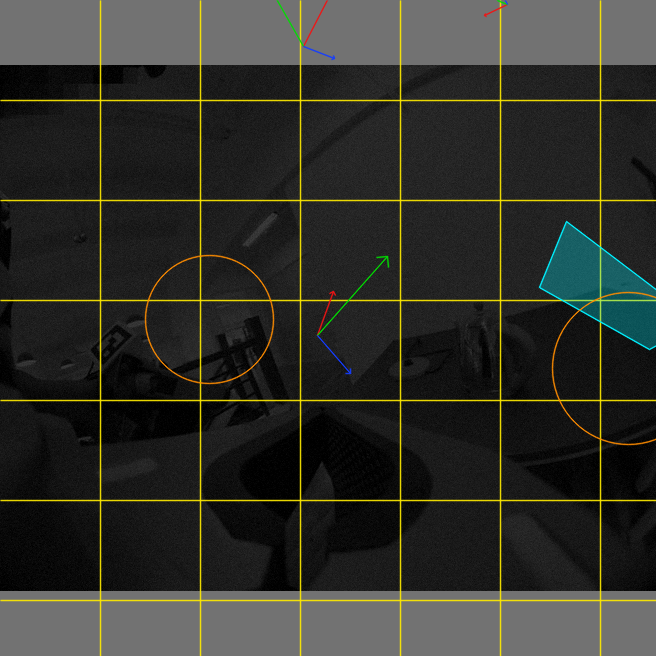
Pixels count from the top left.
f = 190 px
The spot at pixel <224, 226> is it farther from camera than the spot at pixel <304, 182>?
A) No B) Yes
B
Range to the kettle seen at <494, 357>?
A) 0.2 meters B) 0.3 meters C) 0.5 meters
B
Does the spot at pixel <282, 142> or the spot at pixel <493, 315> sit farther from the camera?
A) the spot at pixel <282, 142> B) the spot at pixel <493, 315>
A
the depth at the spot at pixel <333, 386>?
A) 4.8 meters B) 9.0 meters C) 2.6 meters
C
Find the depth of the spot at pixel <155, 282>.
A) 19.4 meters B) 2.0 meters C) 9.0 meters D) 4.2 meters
D
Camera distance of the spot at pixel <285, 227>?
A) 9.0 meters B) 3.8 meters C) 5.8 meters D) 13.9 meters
B
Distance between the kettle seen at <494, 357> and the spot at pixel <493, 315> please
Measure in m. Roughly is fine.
0.1 meters
